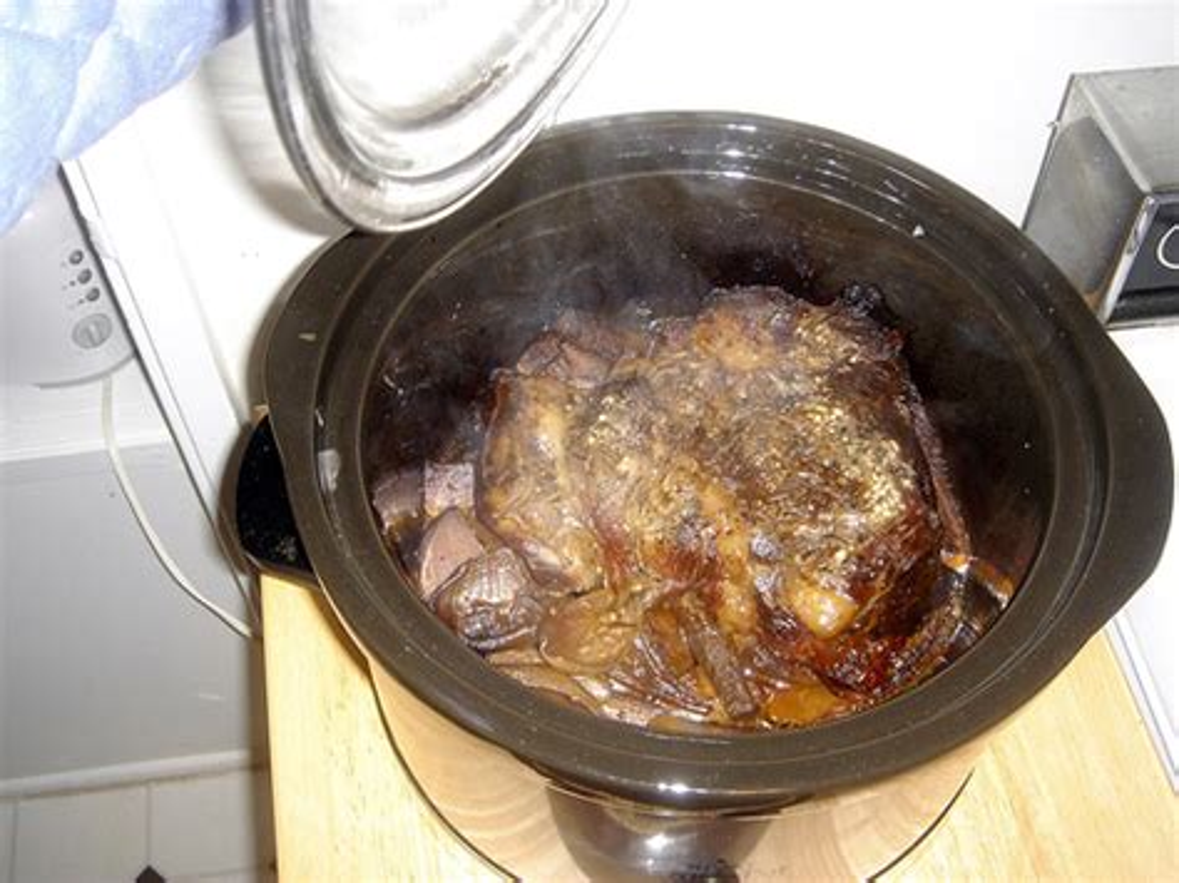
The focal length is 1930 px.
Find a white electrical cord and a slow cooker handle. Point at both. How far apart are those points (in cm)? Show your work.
White electrical cord: at (147, 526), depth ≈ 98.3 cm
Slow cooker handle: at (1128, 503), depth ≈ 66.3 cm
Difference in the image plane ≈ 41.0 cm
Depth difference = 98.3 − 66.3 = 32.0 cm
Straight-line distance = √(difference in the image plane² + depth difference²) = √(41.0² + 32.0²) = 52.0 cm
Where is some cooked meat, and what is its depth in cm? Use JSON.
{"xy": [710, 516], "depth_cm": 74.1}
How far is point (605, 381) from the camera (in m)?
0.79
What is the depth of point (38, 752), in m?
1.16
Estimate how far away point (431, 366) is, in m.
0.76
